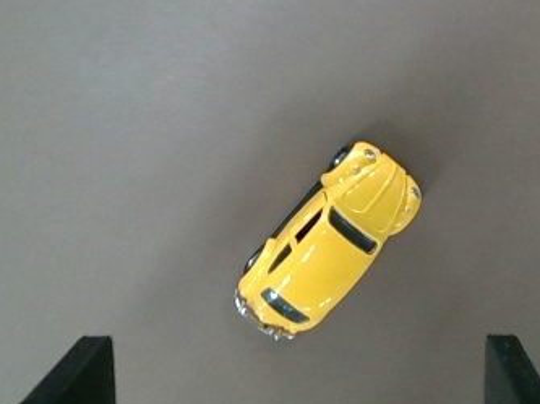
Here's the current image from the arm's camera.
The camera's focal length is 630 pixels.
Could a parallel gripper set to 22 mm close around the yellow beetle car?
no

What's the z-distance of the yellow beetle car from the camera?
around 296 mm

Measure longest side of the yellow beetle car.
around 111 mm

